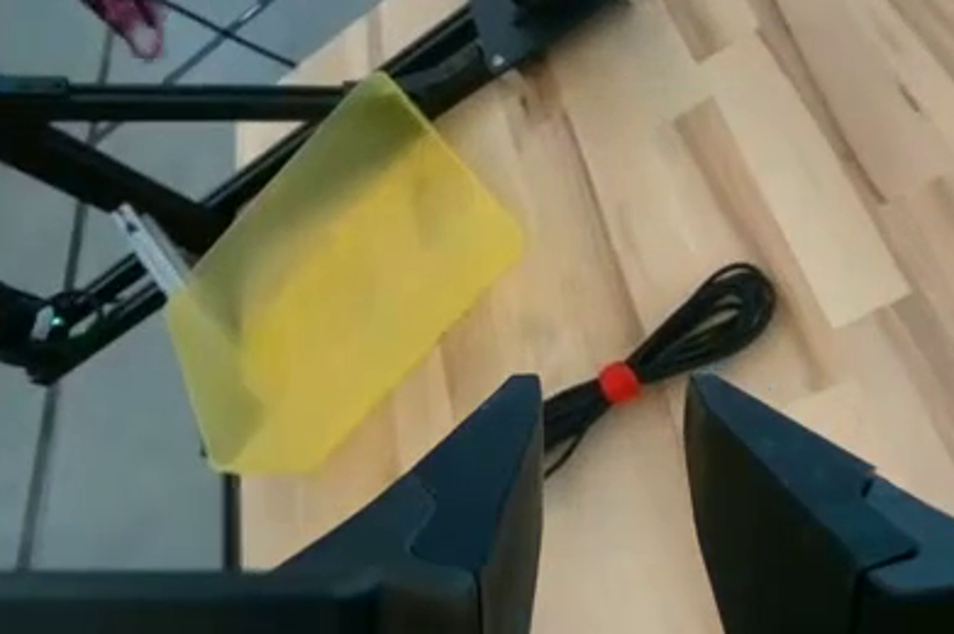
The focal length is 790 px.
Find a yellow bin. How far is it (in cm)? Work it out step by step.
Pixel: (355, 259)
Edge pixels: (198, 423), (454, 154)
Size in pixels = √((454 − 198)² + (423 − 154)²) = 371 px
True size ≈ 26.5 cm
Depth = focal length × true size ÷ size in pixels = 790 × 26.5 ÷ 371 = 56.4 cm
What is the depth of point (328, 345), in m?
0.60
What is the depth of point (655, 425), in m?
0.43
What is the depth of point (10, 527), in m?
2.29
